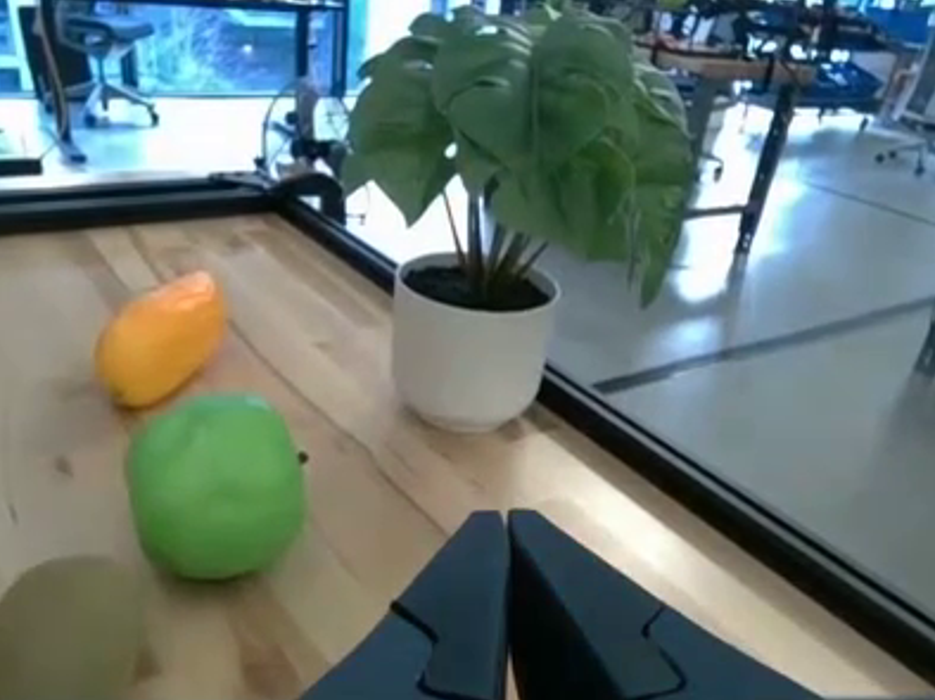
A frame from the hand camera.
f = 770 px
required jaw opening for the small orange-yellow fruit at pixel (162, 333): 2.1 inches.
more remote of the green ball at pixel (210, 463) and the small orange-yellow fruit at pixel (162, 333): The small orange-yellow fruit.
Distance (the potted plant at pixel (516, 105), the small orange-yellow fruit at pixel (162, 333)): 9.5 inches.
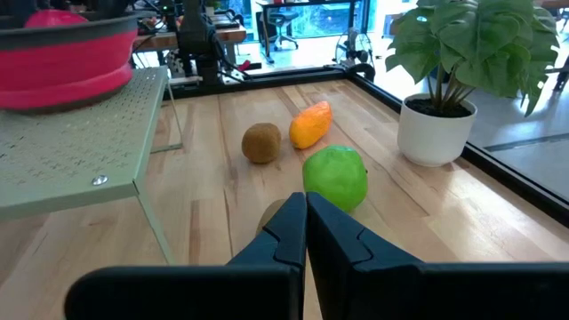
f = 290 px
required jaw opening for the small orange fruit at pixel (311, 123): 2.0 inches.
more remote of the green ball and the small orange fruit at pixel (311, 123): The small orange fruit.
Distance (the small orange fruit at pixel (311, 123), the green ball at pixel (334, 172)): 6.8 inches.
